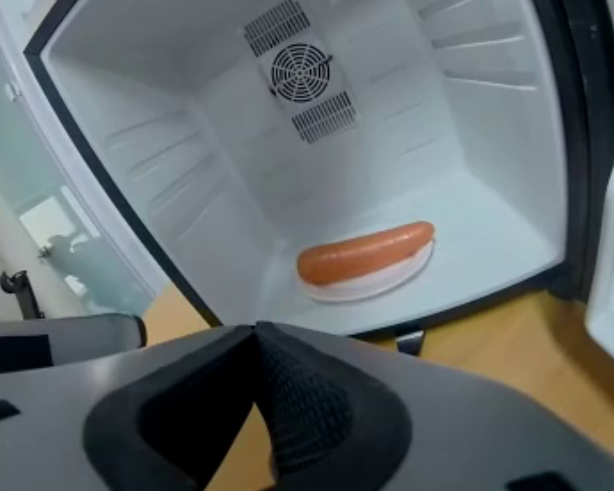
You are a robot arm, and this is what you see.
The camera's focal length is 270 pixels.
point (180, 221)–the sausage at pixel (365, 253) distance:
21.7 centimeters
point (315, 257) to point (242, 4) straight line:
35.6 centimeters
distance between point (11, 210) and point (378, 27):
205.0 centimeters
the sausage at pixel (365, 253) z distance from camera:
32.4 centimeters
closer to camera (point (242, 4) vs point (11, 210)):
Point (242, 4)
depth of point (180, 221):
27.7 centimeters
